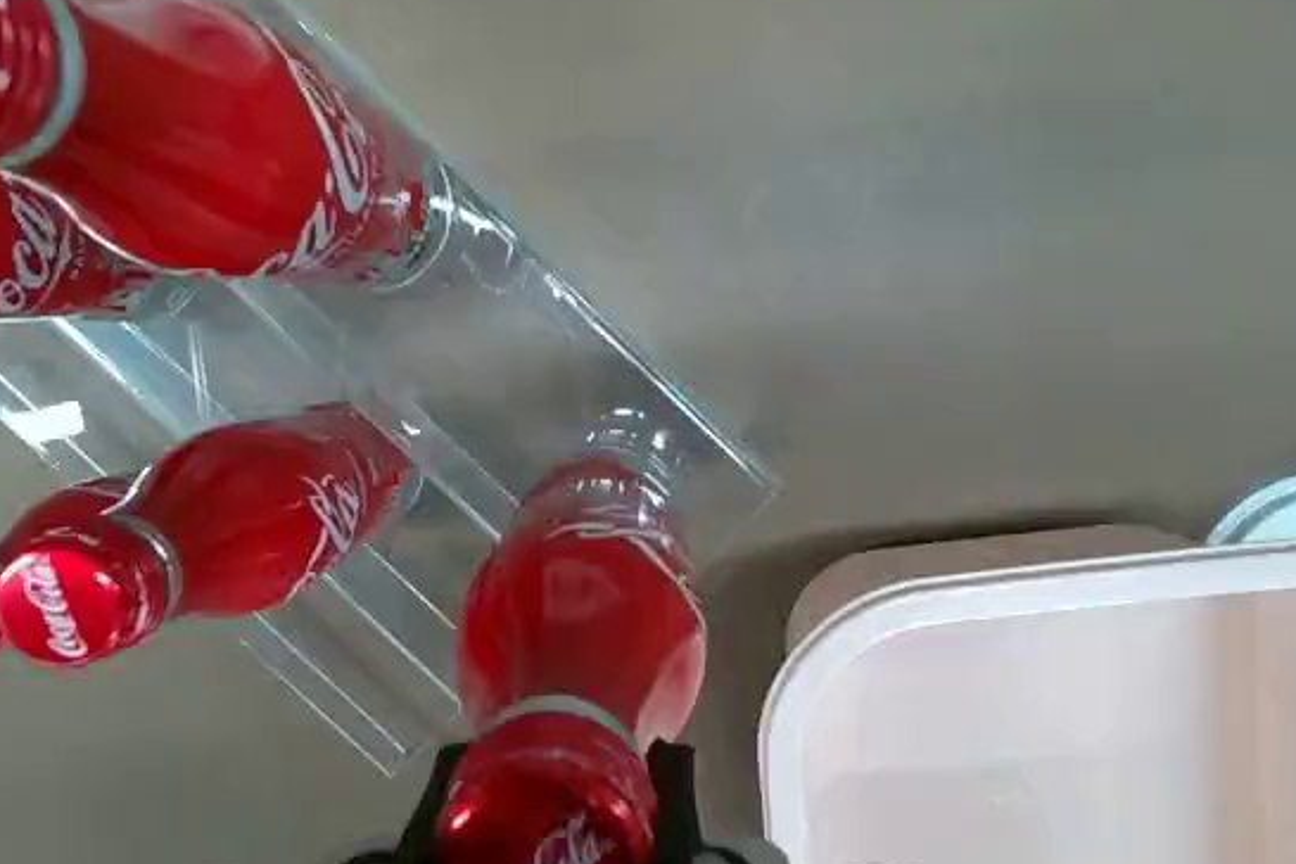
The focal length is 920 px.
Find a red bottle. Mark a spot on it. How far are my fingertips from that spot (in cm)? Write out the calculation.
Where the fingertips would meet: at (572, 784), depth ≈ 15.6 cm
Red bottle: at (252, 506), depth ≈ 23.1 cm
Ahead = object depth − fingertip depth = 23.1 − 15.6 = 7.5 cm
Right of the fingertips ≈ -8.5 cm
Down from the fingertips ≈ -4.3 cm
Distance = √(ahead² + right² + down²) = √(7.5² + (-8.5)² + (-4.3)²) = 12.1 cm
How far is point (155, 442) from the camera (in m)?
0.45
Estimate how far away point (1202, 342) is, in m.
0.41
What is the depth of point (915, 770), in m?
0.45
